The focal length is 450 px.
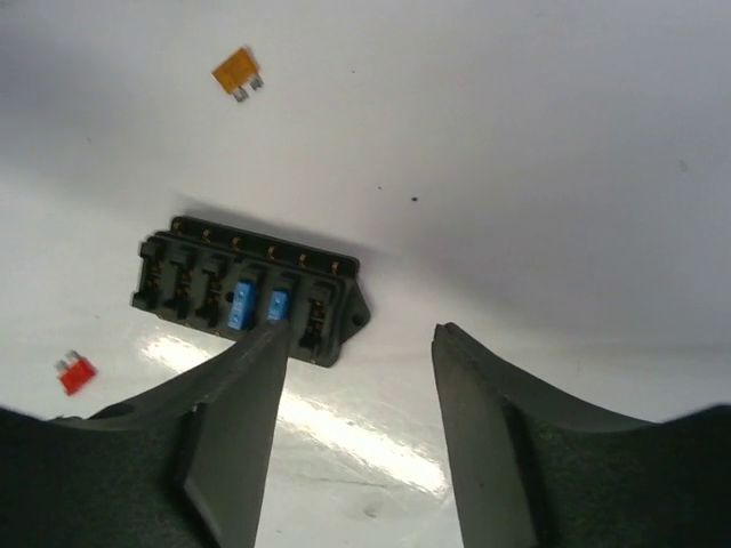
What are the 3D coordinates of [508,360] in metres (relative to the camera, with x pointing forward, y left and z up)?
(0.200, -0.063, -0.037)

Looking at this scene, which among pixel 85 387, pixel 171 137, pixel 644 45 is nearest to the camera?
pixel 644 45

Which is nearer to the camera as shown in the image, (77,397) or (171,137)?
(171,137)

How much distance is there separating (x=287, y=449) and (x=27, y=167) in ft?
0.661

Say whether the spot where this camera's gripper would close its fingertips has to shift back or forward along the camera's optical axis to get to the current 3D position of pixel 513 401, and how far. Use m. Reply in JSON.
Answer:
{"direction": "back", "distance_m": 0.068}

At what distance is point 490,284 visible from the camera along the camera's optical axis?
19.8 cm

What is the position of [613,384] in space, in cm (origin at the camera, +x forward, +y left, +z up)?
(19.3, -10.6, -4.7)

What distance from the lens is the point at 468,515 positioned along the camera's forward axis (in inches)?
4.12

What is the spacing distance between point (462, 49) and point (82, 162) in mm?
195

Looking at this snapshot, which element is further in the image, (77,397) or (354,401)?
(77,397)

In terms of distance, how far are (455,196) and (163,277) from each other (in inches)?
5.38

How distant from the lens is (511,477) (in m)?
0.075

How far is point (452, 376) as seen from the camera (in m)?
0.121

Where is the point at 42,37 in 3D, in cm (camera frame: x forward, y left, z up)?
(22.6, 16.6, 12.2)

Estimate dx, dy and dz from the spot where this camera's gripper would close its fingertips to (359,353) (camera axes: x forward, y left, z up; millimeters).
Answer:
(63, -1, -18)

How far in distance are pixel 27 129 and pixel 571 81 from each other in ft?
0.877

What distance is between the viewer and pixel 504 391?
0.286ft

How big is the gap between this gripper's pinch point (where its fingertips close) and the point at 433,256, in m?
0.069

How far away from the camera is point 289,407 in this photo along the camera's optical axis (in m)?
0.221

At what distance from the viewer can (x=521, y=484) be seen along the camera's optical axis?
70 millimetres

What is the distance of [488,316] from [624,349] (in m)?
0.059

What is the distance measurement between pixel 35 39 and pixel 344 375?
0.758 feet

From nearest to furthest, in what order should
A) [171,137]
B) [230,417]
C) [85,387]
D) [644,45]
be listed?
[230,417], [644,45], [171,137], [85,387]

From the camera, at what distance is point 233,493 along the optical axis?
0.092 meters

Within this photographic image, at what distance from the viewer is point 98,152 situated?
0.227m

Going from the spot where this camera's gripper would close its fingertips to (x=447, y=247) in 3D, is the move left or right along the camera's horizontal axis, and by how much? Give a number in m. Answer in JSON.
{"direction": "right", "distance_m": 0.041}
